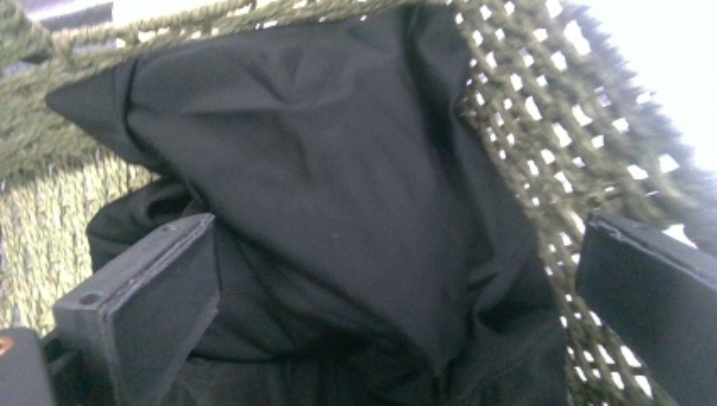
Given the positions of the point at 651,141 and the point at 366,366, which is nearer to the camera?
the point at 651,141

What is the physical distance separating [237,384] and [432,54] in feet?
0.52

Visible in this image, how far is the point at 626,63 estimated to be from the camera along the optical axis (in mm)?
90

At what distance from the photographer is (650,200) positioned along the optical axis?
87 millimetres

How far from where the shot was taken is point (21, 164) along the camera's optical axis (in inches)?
7.87

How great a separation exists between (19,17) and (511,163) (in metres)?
0.20

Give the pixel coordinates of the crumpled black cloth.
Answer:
(339, 210)

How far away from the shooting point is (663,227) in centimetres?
8.3

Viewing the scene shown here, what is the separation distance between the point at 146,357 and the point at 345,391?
0.10m

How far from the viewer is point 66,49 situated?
15.4 centimetres

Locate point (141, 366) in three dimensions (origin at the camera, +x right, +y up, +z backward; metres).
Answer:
(-0.036, -0.027, -0.060)

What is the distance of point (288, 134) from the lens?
0.14 m

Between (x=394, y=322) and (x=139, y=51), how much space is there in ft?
0.53

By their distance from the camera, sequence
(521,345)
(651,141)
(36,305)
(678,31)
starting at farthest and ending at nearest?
(678,31)
(36,305)
(521,345)
(651,141)

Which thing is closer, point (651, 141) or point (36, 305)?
point (651, 141)

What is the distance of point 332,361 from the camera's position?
14.8cm

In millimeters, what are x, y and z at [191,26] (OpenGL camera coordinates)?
(-75, 79, -164)

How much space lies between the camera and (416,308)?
0.460 feet
